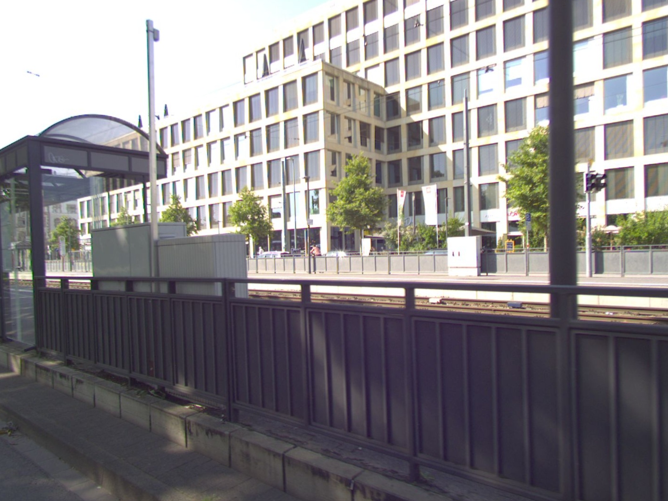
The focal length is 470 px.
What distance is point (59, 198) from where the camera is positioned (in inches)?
374

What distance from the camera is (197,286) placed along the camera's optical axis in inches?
139

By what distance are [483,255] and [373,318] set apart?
1169 centimetres

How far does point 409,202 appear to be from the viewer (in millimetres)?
52751

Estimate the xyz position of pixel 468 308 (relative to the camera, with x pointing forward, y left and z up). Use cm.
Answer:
(1089, -307, -129)

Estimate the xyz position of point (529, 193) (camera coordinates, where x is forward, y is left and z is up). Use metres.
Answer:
(25.93, -10.58, 2.99)

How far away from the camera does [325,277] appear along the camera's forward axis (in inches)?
102

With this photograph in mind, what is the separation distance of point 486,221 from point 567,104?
4732 cm

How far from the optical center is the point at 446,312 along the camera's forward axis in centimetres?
1107

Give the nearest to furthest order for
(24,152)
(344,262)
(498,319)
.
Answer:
(24,152) → (498,319) → (344,262)

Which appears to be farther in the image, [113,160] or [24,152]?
[113,160]

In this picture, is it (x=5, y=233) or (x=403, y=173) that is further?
(x=403, y=173)

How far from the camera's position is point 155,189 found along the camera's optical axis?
3.90 metres

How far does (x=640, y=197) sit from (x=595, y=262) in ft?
95.3

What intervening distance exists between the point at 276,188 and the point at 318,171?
20.3 feet

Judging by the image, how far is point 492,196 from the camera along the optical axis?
154ft

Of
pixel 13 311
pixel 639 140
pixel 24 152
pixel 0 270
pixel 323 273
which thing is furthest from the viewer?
pixel 639 140

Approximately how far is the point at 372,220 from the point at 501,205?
18381 millimetres

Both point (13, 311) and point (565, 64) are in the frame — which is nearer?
point (565, 64)

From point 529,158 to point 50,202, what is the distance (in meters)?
24.6

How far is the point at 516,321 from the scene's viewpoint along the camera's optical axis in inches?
367

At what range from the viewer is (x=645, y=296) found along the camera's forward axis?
422 inches

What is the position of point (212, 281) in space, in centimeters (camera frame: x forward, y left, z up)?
(339, 88, -22)
